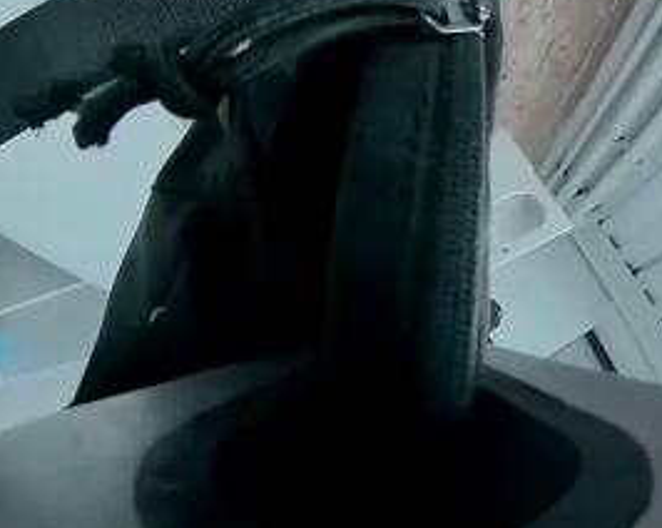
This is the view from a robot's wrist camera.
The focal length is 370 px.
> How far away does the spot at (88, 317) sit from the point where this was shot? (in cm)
61.4 cm
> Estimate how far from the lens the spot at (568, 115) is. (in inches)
69.6 in
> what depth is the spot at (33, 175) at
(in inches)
13.4 in
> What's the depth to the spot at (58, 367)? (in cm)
81.7 cm
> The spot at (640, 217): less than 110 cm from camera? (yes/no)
no
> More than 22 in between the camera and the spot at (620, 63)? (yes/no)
yes
